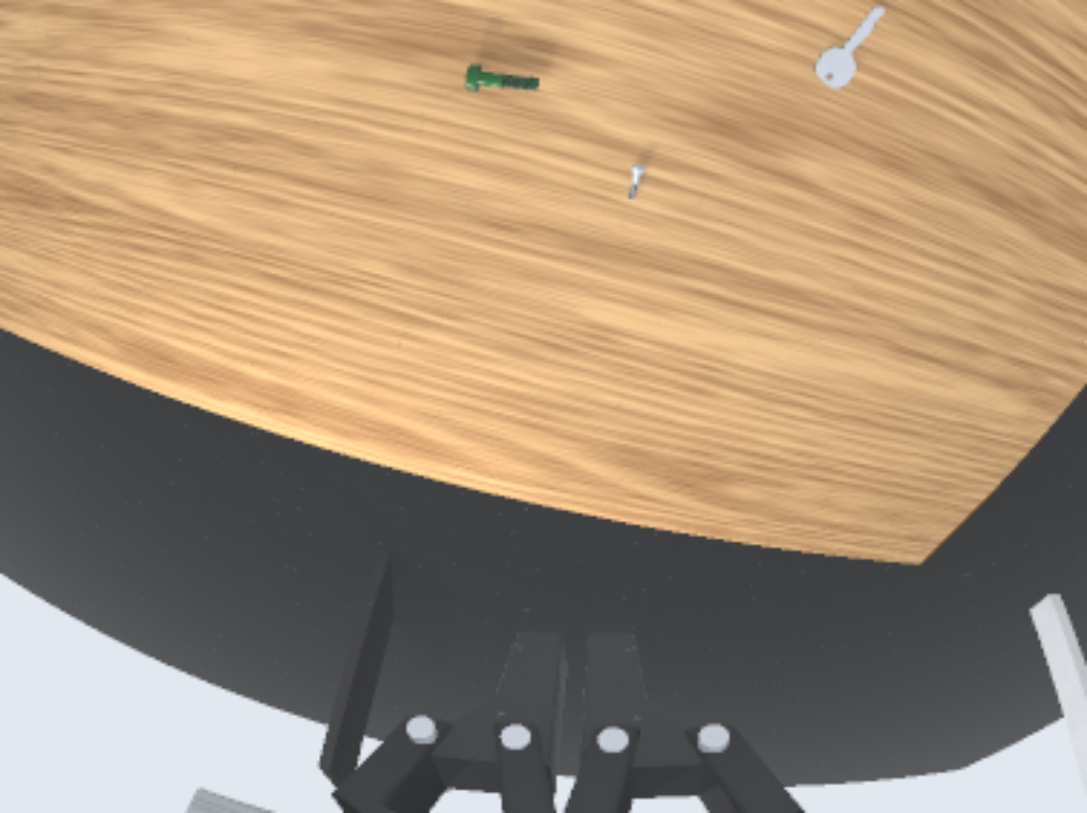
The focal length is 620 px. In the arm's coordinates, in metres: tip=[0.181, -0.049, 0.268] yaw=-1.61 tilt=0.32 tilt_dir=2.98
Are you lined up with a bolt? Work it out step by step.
Bolt: pixel (497, 79)
Spot straight below the gripper: (627, 131)
Error right in the picture ≈ -0.069 m
Error up in the picture ≈ 0.035 m
Picture right, in the arm's axes = (cos(yaw), sin(yaw)) = (cos(-1.61), sin(-1.61)) = (-0.039, -0.999)
Picture up, in the arm's axes = (-sin(yaw), cos(yaw)) = (0.999, -0.039)
Move = error right × picture right + error up × picture up = -0.069 × (-0.039, -0.999) + 0.035 × (0.999, -0.039) = (0.038, 0.068) m
New position = tip + move = (0.181, -0.049) + (0.038, 0.068) = (0.219, 0.019) m
Distance to move = √(0.038² + 0.068²) = 0.078 m
Lined up (within 0.02 m)? 0.078 ≥ 0.02, so no
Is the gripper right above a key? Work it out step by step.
Key: pixel (843, 59)
Spot straight below the gripper: (627, 131)
Error right in the picture ≈ 0.118 m
Error up in the picture ≈ 0.049 m
Picture right, in the arm's axes = (cos(yaw), sin(yaw)) = (cos(-1.61), sin(-1.61)) = (-0.039, -0.999)
Picture up, in the arm's axes = (-sin(yaw), cos(yaw)) = (0.999, -0.039)
Move = error right × picture right + error up × picture up = 0.118 × (-0.039, -0.999) + 0.049 × (0.999, -0.039) = (0.044, -0.120) m
New position = tip + move = (0.181, -0.049) + (0.044, -0.120) = (0.225, -0.169) m
Distance to move = √(0.044² + (-0.120)²) = 0.128 m
Lined up (within 0.02 m)? 0.128 ≥ 0.02, so no
